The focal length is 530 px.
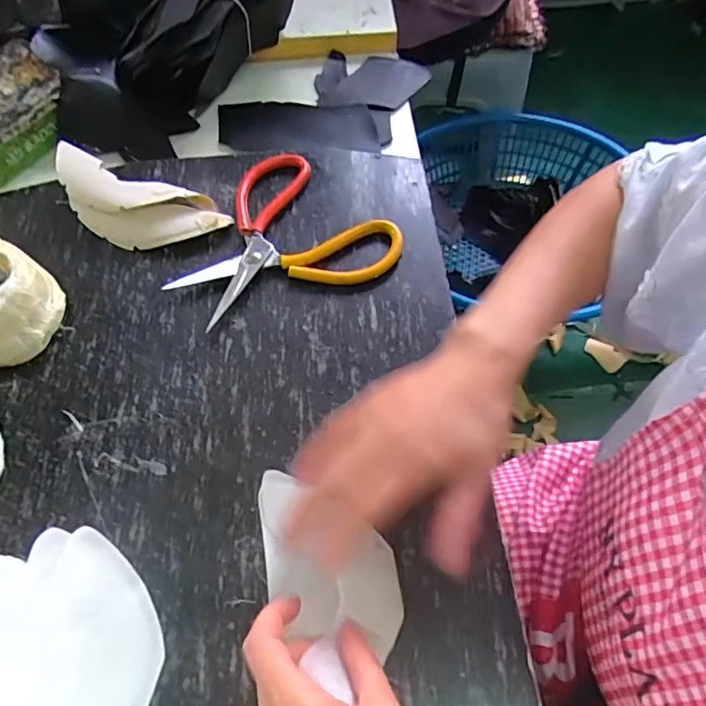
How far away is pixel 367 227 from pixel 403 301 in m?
0.075

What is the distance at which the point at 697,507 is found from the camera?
0.845 feet

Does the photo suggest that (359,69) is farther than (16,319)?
Yes

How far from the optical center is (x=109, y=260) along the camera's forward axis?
1.493 ft

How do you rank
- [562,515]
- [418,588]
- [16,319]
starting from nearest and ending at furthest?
[418,588]
[16,319]
[562,515]

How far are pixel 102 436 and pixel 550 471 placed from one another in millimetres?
388

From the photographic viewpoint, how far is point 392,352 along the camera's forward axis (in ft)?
1.342

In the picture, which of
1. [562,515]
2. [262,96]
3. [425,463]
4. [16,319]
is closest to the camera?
[425,463]

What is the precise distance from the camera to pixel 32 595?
32.5 centimetres

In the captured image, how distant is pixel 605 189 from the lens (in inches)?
15.78

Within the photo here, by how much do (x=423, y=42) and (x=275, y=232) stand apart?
0.739m

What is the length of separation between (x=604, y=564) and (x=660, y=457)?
0.072 meters

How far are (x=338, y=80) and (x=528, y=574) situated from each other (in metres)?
0.530

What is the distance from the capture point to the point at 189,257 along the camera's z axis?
454 mm

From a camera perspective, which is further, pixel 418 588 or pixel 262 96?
pixel 262 96

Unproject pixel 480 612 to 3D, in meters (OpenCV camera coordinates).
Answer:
(0.076, 0.155, 0.325)

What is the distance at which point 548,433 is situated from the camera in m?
1.167

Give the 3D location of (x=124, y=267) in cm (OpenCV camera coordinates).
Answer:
(-19.3, -7.3, 45.0)

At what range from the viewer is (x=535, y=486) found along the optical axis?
1.623 ft

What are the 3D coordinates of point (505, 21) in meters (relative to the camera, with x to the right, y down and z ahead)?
(0.306, -0.666, 1.060)

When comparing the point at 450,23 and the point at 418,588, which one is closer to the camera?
the point at 418,588

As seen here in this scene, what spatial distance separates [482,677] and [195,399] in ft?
0.841

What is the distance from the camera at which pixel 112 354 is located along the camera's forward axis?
41.1 centimetres
